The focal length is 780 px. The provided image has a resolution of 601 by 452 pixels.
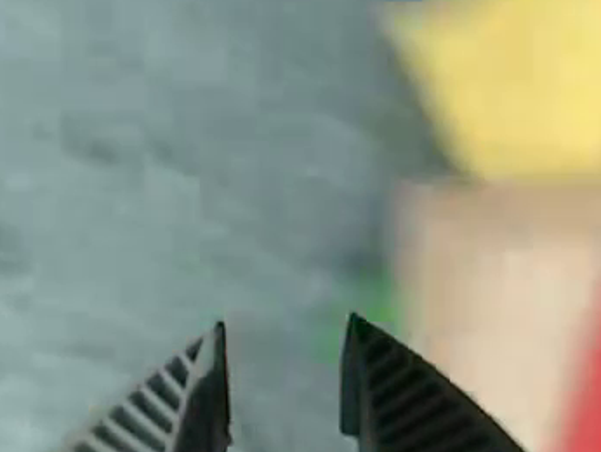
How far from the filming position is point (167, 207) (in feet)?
0.545

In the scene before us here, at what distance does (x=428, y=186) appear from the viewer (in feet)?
0.554

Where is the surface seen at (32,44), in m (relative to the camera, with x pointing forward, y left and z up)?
(0.155, 0.052, 0.035)

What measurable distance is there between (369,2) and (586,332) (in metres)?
0.089

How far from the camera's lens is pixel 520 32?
6.27 inches

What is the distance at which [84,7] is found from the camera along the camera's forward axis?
0.154 m

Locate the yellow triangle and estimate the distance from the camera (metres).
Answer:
[572, 42], 0.160 metres

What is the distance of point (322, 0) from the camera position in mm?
156

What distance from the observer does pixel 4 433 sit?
179 millimetres

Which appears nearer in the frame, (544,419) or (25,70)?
(25,70)

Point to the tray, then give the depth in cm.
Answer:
(502, 270), 17.4 cm

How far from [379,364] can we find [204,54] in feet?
0.251

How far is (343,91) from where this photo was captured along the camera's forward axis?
162 millimetres

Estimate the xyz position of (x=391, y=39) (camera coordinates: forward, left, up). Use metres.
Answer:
(0.159, -0.018, 0.038)

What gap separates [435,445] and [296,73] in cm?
8.7

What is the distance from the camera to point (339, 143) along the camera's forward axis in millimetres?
165

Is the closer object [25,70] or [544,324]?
[25,70]

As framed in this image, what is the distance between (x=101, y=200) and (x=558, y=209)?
0.097 m
